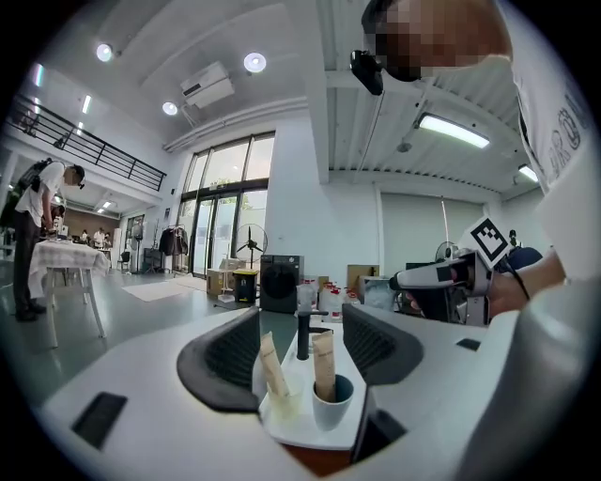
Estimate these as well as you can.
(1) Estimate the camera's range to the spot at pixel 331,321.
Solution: Approximately 1.60 m
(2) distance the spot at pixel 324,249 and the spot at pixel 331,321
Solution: Approximately 1.35 m
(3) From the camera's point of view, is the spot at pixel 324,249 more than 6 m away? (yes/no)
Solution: No
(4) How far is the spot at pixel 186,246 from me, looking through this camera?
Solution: Approximately 3.43 m
